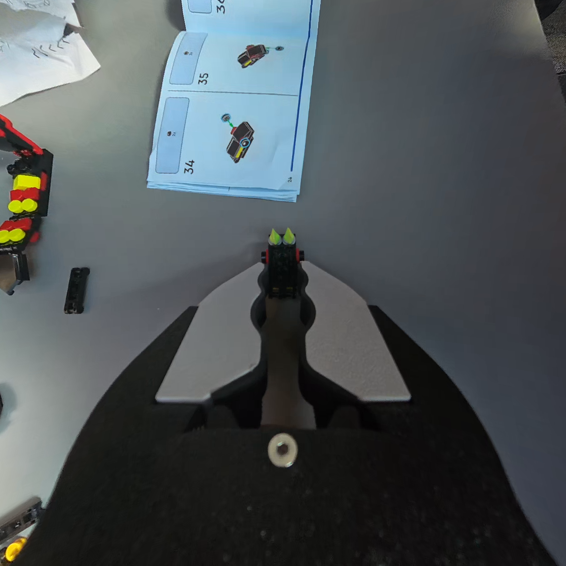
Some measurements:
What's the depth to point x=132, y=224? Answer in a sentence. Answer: Seen from the camera, point x=132, y=224 lies at a depth of 0.163 m.
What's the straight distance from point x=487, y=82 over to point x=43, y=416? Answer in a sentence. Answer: A string stretched from point x=487, y=82 to point x=43, y=416 would measure 0.362 m.
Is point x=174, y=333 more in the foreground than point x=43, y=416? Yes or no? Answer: yes
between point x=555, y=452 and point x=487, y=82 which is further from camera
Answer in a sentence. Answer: Measured from the camera, the farther of point x=555, y=452 and point x=487, y=82 is point x=487, y=82.
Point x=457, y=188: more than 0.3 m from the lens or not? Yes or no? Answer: no
